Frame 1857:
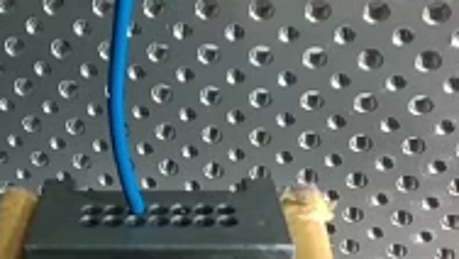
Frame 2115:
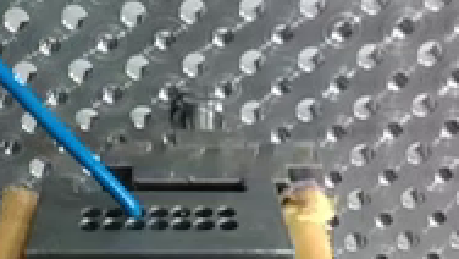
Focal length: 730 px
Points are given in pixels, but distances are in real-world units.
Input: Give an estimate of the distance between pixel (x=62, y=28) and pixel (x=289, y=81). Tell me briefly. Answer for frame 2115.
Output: The distance is about 83 millimetres.
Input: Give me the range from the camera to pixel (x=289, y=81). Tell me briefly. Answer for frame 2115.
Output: The depth is 265 millimetres.
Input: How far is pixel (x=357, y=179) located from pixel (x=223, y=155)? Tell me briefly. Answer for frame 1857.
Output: Roughly 58 millimetres in a straight line.
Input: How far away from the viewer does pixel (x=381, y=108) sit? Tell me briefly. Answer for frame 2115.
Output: Roughly 273 millimetres.
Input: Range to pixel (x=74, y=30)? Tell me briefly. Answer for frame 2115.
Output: Roughly 250 millimetres.
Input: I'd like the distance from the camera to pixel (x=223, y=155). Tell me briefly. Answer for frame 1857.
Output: Pixel (x=223, y=155) sits about 317 millimetres away.
